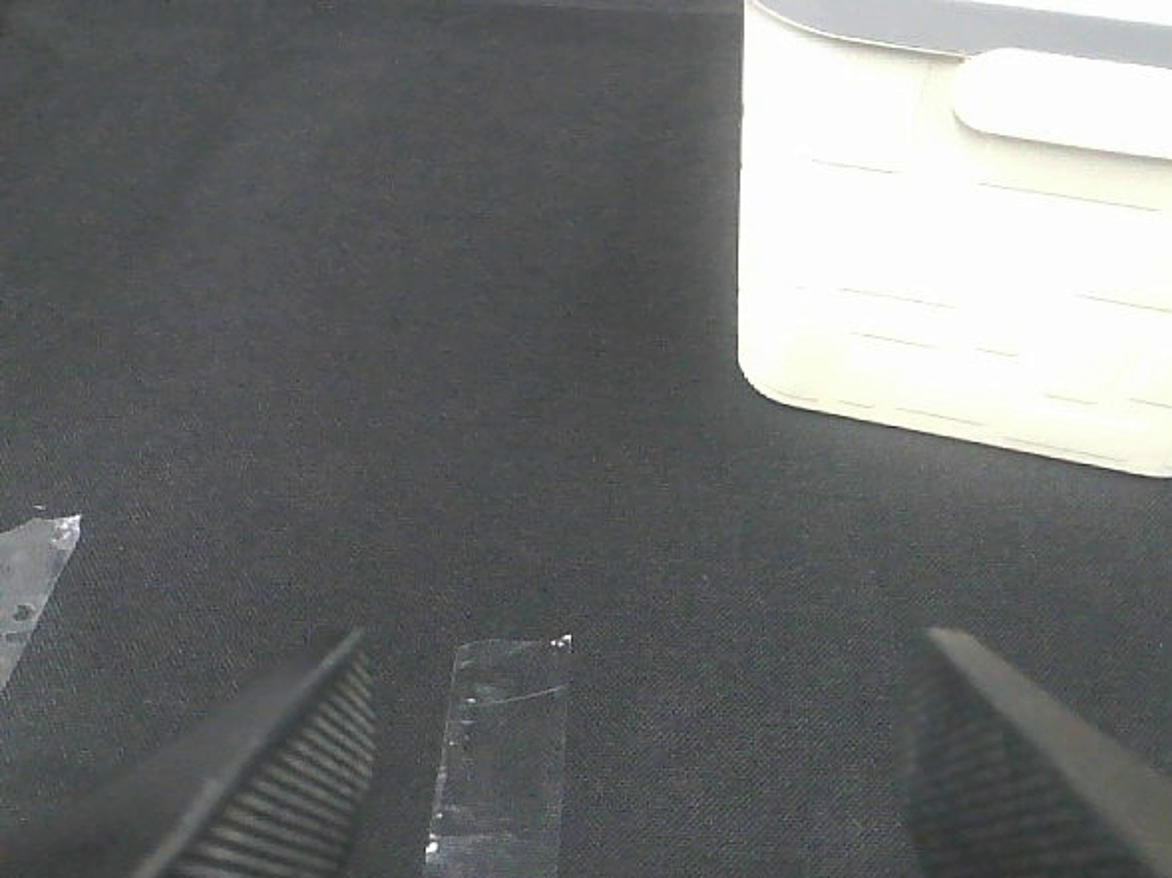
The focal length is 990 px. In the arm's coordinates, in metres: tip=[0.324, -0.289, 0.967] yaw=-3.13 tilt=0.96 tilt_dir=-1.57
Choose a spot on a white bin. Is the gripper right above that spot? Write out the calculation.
White bin: at (1005, 239)
Going straight down, the gripper lands: below the image
Offset right in the image ≈ 0.132 m
Offset up in the image ≈ 0.207 m
Image right, in the arm's axes = (cos(yaw), sin(yaw)) = (cos(-3.13), sin(-3.13)) = (-1.000, -0.012)
Image up, in the arm's axes = (-sin(yaw), cos(yaw)) = (0.012, -1.000)
Move = offset right × image right + offset up × image up = 0.132 × (-1.000, -0.012) + 0.207 × (0.012, -1.000) = (-0.130, -0.209) m
Target = tip + move = (0.324, -0.289) + (-0.130, -0.209) = (0.194, -0.498) m
Length of the move = √((-0.130)² + (-0.209)²) = 0.246 m
Lined up (within 0.02 m)? 0.246 ≥ 0.02, so no
